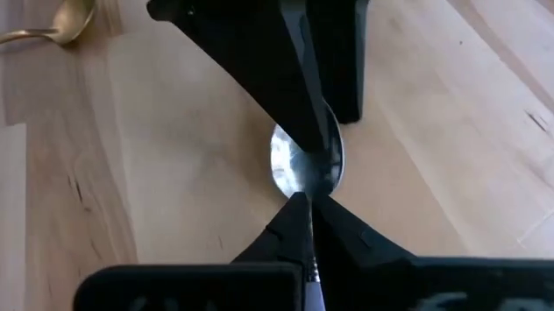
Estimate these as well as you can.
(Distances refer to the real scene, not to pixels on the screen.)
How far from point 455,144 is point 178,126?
Around 139 millimetres, point to point.

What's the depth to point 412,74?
Looks like 158 millimetres.

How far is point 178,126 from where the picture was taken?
I'd estimate 144 millimetres.

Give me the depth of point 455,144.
About 140 millimetres.

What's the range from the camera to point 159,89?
Roughly 154 millimetres from the viewpoint.

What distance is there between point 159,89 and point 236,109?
My estimate is 44 millimetres.

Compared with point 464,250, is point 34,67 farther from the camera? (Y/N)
Y

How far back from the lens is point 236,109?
I'd say 149 millimetres.

